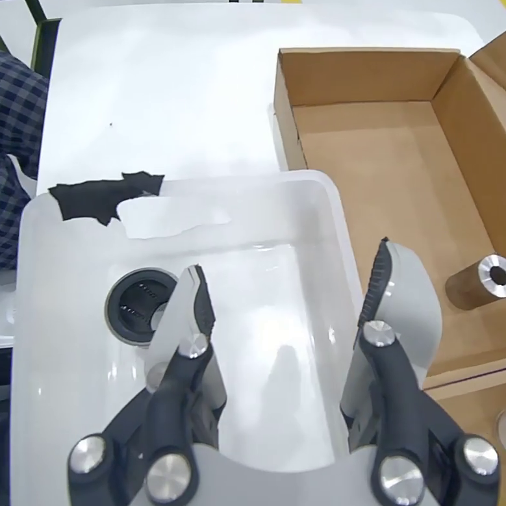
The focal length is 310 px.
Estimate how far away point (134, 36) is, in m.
0.372
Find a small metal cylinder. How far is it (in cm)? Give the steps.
Position in the image: (493, 278)
Endpoints: (475, 262), (488, 303)
Span in pixels = sqrt((488 - 475)^2 + (303 - 262)^2) = 43 px
Real span: about 3.7 cm
Depth = focal length * real span / span in pixels = 310 * 3.7 / 43 = 26.7 cm
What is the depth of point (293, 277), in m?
0.293
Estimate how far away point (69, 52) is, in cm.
35.2
